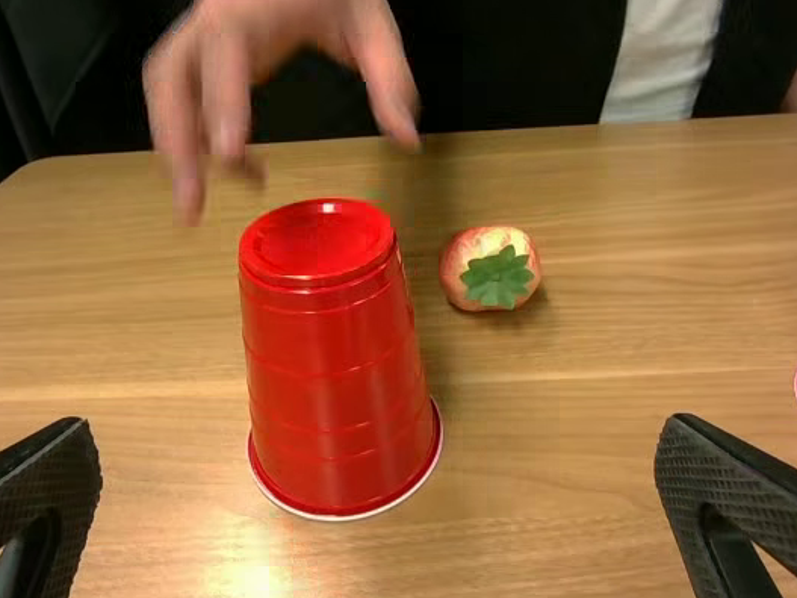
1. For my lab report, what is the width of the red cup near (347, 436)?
2.7 in.
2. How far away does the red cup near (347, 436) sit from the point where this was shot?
9.2 in.
